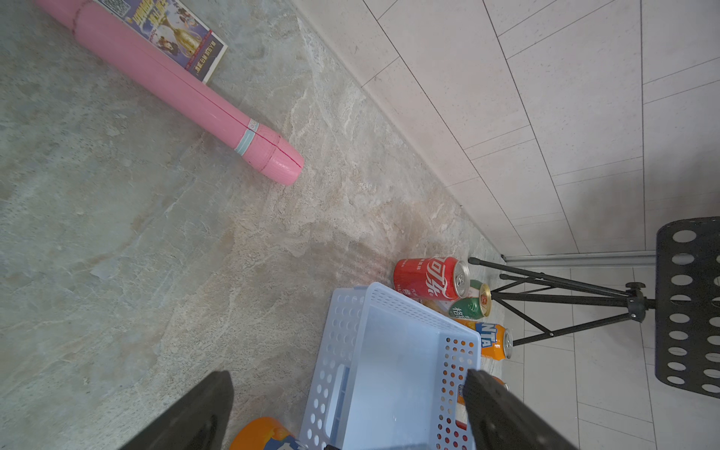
The distance separating the red can at 436,278 and the orange can at 263,435 is roughly 28 cm.
The length of the red can at 436,278 is about 12 cm.
In this image, the depth of the red can at 436,278 is roughly 37 cm.
The orange can at 263,435 has a depth from the camera of 24 cm.
